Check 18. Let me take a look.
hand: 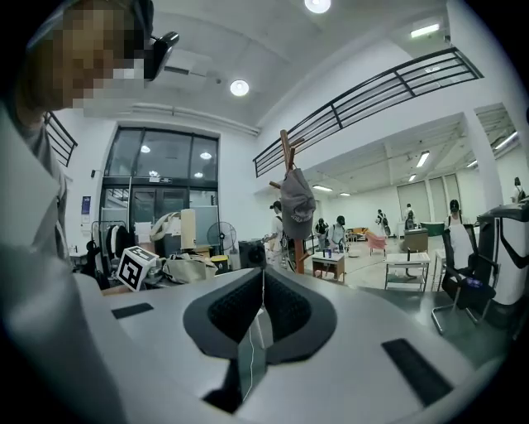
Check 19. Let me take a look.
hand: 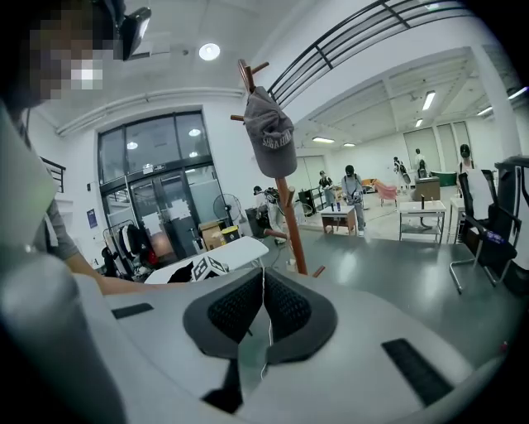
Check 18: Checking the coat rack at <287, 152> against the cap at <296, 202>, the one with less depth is the cap.
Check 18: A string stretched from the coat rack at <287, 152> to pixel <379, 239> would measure 4.97 m.
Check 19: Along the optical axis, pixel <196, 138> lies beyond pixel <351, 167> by 1.13 m.
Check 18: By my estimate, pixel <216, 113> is 3.52 m from the camera.
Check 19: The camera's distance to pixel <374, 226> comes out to 2.33 m.
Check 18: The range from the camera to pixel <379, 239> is 3.37 m.
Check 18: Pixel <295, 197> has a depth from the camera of 0.39 m.
